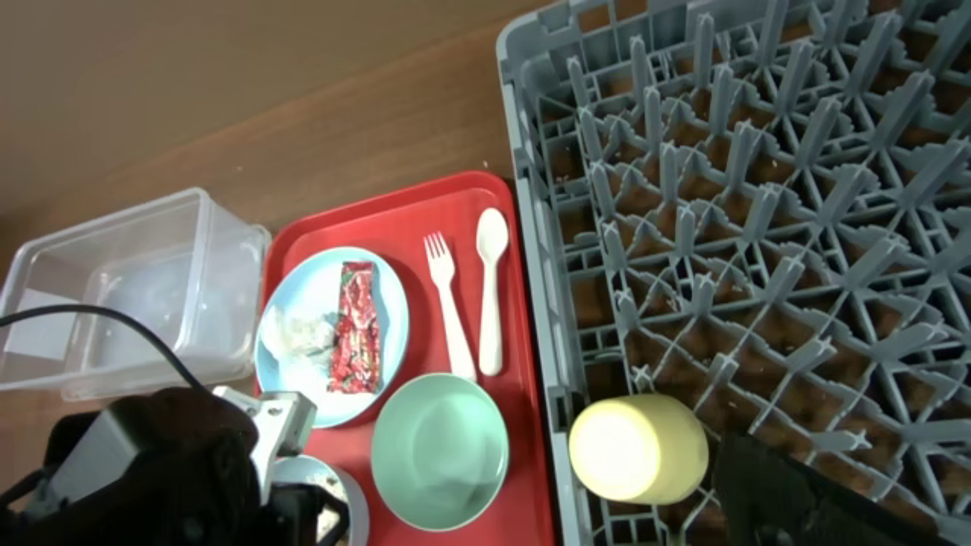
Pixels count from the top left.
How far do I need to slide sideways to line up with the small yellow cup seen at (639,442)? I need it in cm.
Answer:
right 9.0 centimetres
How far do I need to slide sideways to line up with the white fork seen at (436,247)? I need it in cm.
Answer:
left 4.8 centimetres
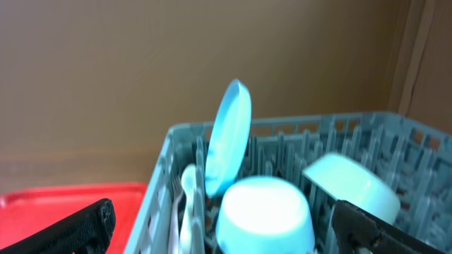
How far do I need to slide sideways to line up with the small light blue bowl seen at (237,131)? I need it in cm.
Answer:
right 1.6 centimetres
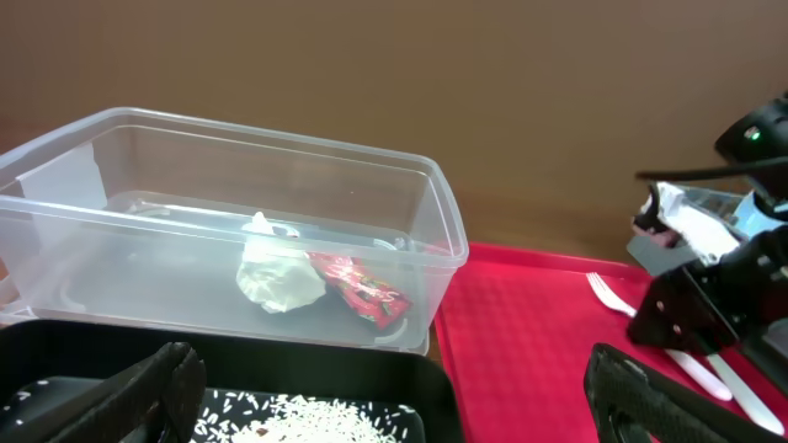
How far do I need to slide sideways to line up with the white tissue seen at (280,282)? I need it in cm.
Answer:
left 7.7 centimetres
